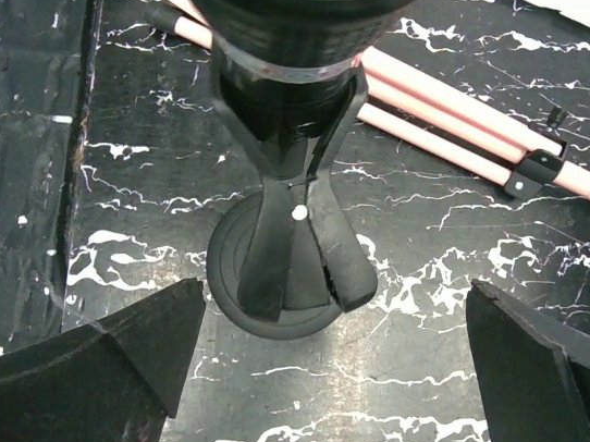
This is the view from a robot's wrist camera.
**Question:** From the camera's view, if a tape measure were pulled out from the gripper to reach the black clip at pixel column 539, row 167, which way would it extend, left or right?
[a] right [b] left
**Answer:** a

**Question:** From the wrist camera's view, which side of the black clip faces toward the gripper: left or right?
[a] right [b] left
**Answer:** b

